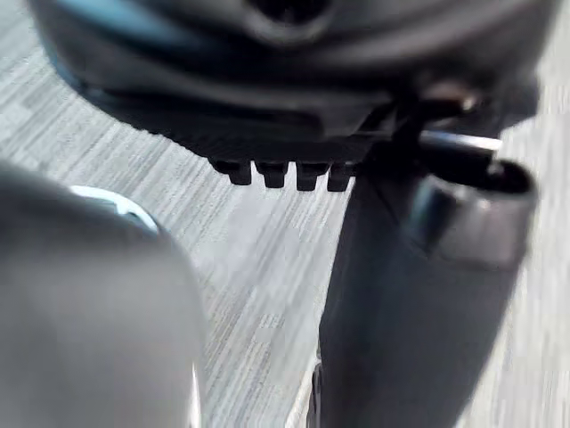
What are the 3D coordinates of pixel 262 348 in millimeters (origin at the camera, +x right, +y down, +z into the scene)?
(-74, 258, 576)

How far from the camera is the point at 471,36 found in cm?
3.7

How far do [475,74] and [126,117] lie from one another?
0.189 ft

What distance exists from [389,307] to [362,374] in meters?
0.02

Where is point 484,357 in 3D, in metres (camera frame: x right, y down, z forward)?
(0.035, 0.024, 0.049)

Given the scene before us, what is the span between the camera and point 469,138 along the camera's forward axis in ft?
0.14

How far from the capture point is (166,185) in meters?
0.53

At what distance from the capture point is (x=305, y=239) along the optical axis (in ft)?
2.17

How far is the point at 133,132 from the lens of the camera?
0.51 meters

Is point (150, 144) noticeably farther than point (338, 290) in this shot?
Yes

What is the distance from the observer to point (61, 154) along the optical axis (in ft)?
1.50

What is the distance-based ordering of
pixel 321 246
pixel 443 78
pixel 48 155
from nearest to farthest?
pixel 443 78 < pixel 48 155 < pixel 321 246

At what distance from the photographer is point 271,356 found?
58.3cm

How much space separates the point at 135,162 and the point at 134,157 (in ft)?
0.04

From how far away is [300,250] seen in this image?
2.137 ft

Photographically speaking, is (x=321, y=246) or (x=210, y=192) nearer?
(x=210, y=192)

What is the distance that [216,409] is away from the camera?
20.41 inches

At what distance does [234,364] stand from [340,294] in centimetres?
57.2

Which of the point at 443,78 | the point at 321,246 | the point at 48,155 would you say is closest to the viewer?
the point at 443,78

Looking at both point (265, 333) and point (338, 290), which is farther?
point (265, 333)

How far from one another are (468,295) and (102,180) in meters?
0.59

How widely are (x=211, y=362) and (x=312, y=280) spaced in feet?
0.92

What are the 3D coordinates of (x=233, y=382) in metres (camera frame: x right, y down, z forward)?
(-0.127, 0.312, 0.540)
